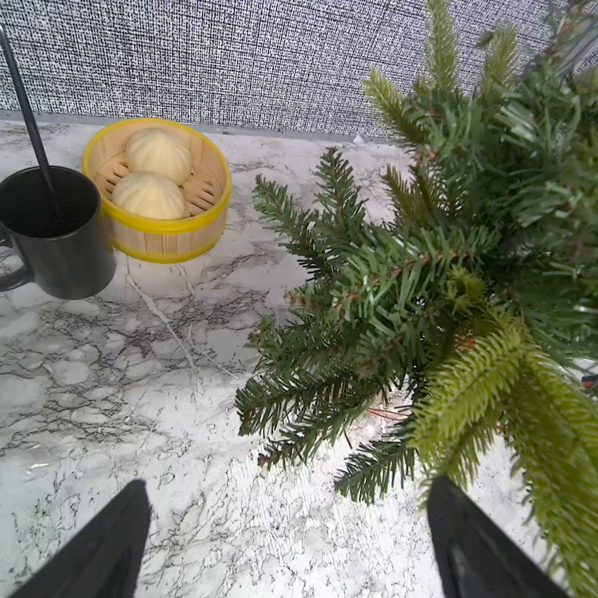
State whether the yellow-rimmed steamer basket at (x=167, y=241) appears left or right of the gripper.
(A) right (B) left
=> (B)
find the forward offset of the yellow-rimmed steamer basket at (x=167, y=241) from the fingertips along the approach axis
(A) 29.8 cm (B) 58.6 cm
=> (A)
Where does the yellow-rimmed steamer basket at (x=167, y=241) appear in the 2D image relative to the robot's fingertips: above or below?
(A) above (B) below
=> (A)
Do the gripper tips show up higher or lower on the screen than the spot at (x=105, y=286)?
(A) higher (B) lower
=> (B)
